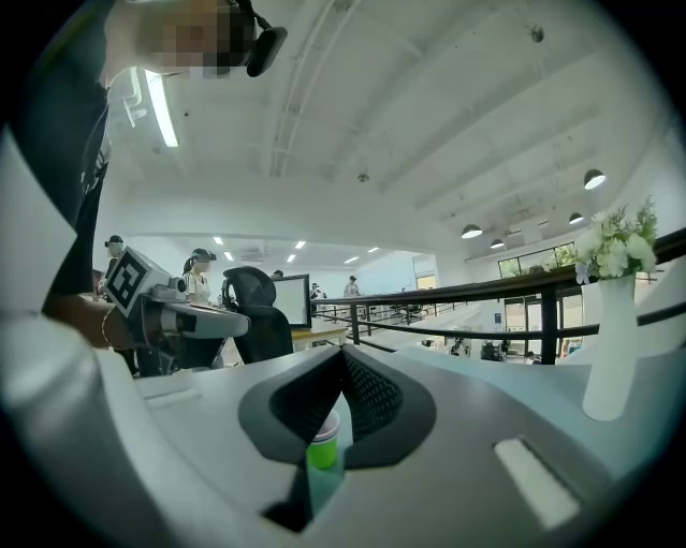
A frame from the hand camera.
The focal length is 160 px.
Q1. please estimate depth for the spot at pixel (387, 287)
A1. about 574 cm

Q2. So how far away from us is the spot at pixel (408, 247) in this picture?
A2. about 440 cm

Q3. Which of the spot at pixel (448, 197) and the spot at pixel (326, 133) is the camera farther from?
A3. the spot at pixel (448, 197)

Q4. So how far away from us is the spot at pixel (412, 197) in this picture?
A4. about 422 cm

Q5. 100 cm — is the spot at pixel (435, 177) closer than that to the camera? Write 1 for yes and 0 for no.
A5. 0

